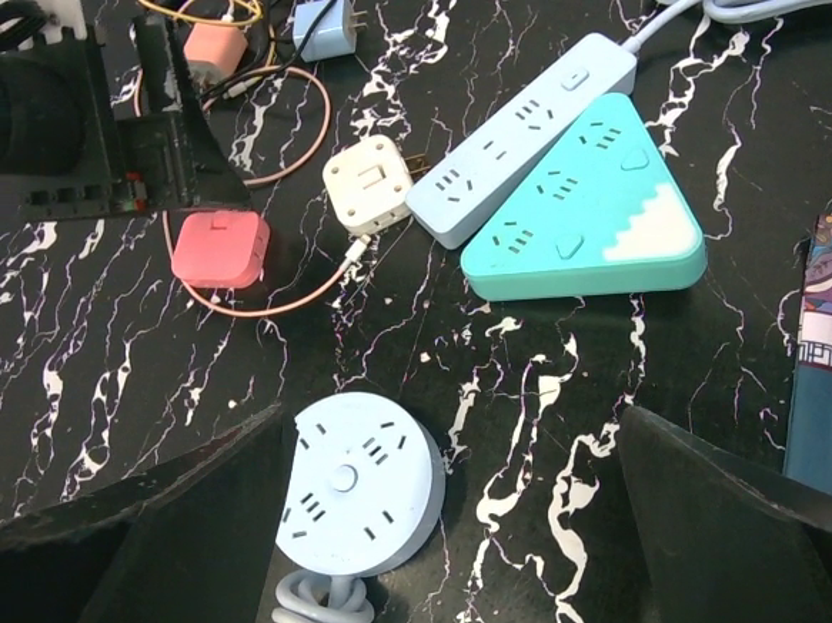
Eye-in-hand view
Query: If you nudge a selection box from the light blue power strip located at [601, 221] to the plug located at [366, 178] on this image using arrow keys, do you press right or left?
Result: left
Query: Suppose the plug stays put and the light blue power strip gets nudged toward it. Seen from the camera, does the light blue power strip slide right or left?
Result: left
